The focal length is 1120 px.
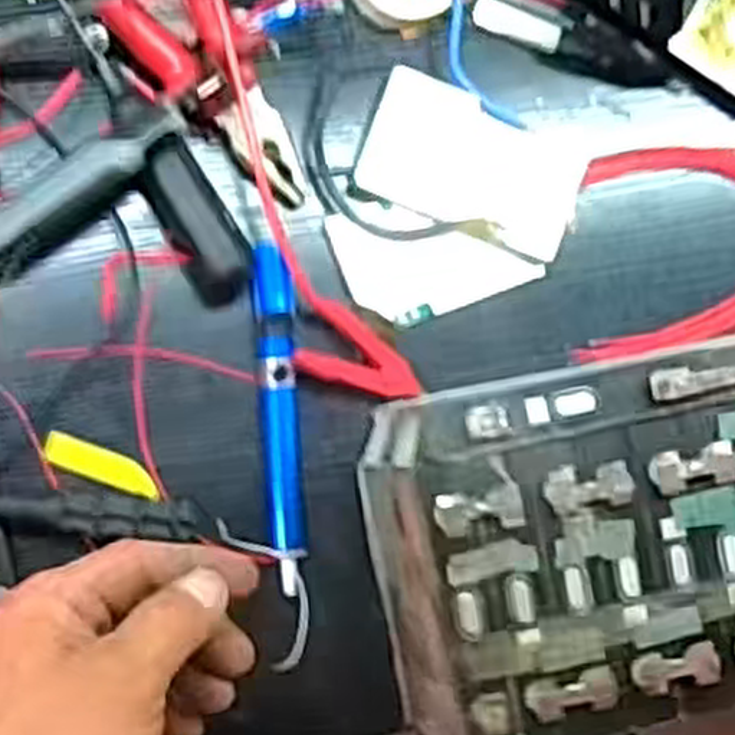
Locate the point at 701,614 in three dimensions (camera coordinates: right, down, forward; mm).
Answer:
(163, 122, 563)

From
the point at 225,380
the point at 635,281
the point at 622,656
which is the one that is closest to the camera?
the point at 622,656

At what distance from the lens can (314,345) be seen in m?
0.632

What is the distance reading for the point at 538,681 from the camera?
0.539m

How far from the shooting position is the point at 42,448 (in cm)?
58.6

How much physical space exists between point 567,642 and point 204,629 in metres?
0.217

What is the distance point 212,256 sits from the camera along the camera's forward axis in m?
0.581

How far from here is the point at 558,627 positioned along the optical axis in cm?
54.6

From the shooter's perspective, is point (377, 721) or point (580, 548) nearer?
point (580, 548)

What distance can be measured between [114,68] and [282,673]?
1.132 ft

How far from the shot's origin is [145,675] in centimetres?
36.3

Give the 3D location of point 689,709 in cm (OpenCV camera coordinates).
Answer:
(15.7, 16.8, 55.7)

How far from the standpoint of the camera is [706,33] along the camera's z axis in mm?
677

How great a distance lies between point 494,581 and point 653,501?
90 millimetres

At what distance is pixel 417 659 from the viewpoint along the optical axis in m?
0.571

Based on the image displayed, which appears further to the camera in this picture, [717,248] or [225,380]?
[717,248]

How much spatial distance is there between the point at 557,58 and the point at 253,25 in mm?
178

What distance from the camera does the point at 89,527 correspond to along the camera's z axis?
1.880 ft

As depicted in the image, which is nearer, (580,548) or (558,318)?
(580,548)

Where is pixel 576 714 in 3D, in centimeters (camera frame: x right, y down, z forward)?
(10.0, 16.9, 54.8)

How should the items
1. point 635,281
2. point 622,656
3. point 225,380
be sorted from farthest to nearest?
point 635,281 > point 225,380 > point 622,656

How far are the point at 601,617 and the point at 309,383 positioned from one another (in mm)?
197

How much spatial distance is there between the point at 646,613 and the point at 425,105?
0.969ft
